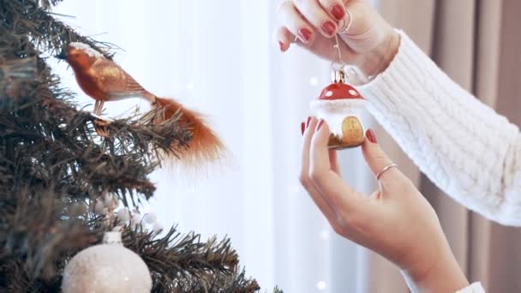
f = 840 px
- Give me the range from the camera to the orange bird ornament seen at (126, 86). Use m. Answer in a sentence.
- It's 0.60 m away.
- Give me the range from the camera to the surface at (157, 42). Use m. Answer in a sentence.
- It's 1.01 m away.
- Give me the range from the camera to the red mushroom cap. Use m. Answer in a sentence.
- It's 0.71 m away.
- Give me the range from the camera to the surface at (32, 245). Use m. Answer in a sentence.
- It's 0.45 m away.
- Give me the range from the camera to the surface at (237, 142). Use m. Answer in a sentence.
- It's 1.05 m away.
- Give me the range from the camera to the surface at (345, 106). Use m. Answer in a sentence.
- It's 0.71 m away.
